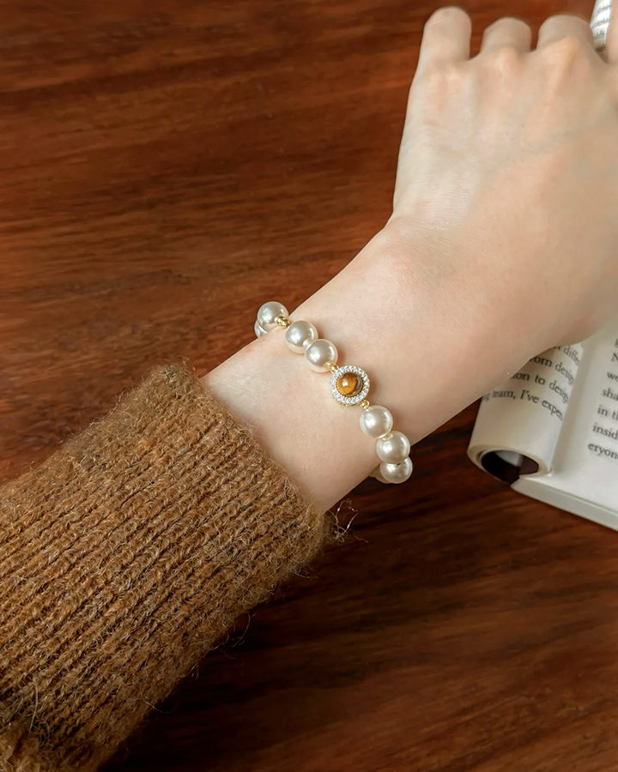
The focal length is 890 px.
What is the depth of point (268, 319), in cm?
26.3
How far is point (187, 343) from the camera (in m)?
0.295
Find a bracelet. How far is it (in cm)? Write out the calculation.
Location: (343, 389)
Edge pixels: (271, 300), (410, 473)
Size in the image = sqrt((410 - 271)^2 + (473 - 300)^2) = 222 px
Actual size: about 6.2 cm
Distance = focal length * actual size / size in the image = 890 * 6.2 / 222 = 24.9 cm
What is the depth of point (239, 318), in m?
0.299
